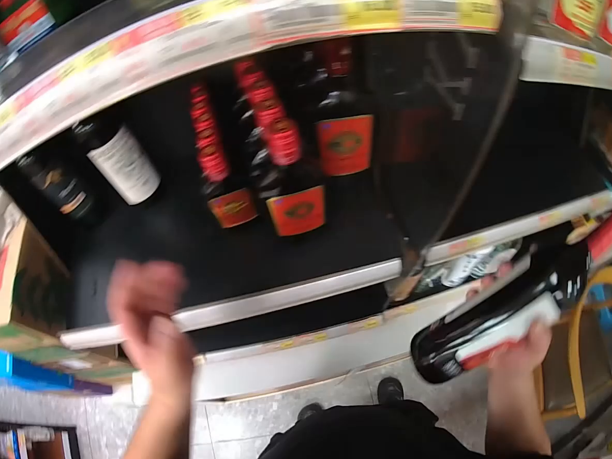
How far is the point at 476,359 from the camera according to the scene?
0.275 m

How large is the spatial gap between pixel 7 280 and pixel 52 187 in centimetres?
17.1

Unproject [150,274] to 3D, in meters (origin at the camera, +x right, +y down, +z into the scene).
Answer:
(-0.142, 0.040, 0.264)

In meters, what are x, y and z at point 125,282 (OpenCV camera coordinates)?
(-0.159, 0.045, 0.246)

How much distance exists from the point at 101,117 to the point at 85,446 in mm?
1755

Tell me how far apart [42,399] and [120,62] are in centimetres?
219.5

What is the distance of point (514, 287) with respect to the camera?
0.254 metres

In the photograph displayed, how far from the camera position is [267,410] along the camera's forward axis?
1.281 m

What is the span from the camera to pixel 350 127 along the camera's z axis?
38.2cm

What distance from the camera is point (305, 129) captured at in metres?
0.387

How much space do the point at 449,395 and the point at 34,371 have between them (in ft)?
5.260

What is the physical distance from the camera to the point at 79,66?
101 mm

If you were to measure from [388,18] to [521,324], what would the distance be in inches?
10.82

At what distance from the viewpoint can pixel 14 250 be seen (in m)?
0.348

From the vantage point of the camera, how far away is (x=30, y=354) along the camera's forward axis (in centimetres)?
39.7

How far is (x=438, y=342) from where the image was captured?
30.6 cm

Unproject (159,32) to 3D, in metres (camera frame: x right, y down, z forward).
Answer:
(-0.059, -0.086, 0.106)
